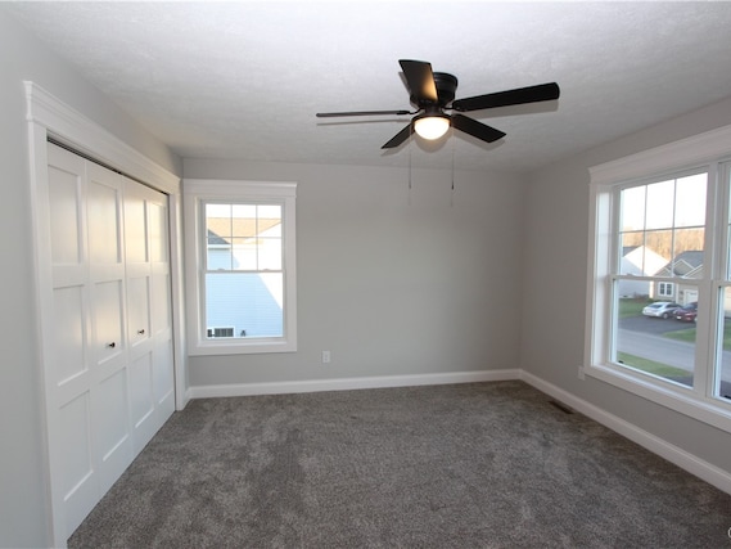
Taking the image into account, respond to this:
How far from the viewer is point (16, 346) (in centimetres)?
152

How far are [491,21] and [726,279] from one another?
2379 mm

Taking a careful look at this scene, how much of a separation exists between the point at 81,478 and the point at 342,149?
306cm

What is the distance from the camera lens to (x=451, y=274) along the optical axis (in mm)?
4217

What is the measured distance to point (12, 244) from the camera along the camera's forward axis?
1501 millimetres

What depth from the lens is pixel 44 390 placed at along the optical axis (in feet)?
5.49

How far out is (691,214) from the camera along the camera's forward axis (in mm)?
2586

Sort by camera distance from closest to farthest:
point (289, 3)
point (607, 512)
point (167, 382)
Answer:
1. point (289, 3)
2. point (607, 512)
3. point (167, 382)

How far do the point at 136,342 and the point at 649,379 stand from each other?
4095 mm

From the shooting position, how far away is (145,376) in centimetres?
285

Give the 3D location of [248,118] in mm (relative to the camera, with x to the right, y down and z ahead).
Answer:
(-863, -1149, 2606)

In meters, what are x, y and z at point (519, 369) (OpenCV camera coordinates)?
(1.94, 1.19, 4.40)

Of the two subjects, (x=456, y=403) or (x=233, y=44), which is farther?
(x=456, y=403)

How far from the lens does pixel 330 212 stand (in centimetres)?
393

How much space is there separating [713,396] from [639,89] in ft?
6.99

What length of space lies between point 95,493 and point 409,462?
6.68 feet

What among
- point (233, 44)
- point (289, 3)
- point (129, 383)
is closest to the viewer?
point (289, 3)

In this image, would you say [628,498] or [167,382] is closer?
[628,498]

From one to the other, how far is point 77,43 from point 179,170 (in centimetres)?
193

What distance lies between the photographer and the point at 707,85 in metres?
2.06

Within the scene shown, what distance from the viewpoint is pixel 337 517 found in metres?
2.07

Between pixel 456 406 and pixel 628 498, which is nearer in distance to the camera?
pixel 628 498

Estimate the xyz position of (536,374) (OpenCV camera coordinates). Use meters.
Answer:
(2.01, 1.18, 4.11)
